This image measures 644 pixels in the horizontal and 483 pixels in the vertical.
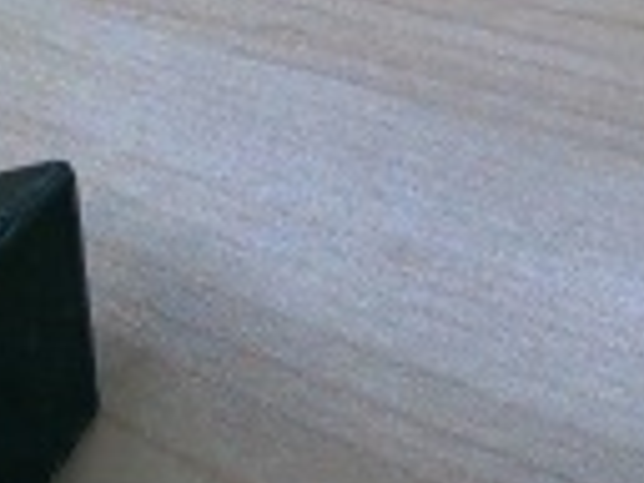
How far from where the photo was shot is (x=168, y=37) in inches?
4.79

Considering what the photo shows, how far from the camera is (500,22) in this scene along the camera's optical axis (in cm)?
11.9

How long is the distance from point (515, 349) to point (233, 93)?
41 millimetres

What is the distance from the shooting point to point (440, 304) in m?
0.106

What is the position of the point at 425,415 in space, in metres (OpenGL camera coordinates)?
(0.010, -0.016, -0.102)

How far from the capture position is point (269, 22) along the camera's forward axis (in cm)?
12.2

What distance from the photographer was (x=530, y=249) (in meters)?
0.108

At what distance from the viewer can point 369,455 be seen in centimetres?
10.1

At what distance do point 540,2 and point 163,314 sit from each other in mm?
54

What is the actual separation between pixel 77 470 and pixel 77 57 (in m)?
0.045

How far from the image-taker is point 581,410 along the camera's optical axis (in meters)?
0.101

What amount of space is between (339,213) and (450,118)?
1.6 centimetres

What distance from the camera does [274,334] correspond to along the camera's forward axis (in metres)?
0.106

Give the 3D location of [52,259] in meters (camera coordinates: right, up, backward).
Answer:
(-0.020, -0.001, -0.085)

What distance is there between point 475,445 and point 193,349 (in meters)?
0.028

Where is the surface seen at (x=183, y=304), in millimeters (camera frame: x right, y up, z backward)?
(-13, -6, -108)

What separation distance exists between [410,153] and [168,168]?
0.025 m

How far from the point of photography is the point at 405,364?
10.4 cm
